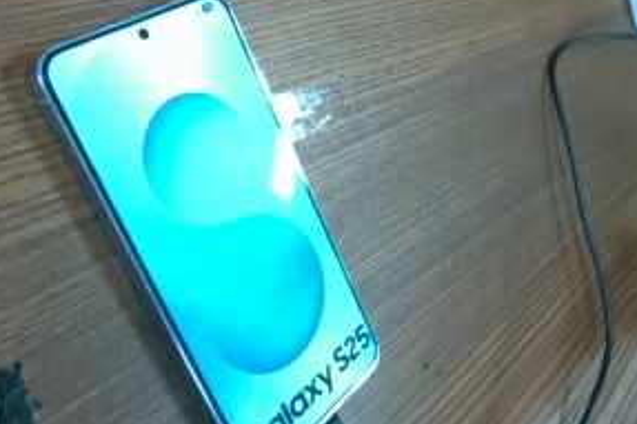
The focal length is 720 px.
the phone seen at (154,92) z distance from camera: 21 centimetres
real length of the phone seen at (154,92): 14 centimetres
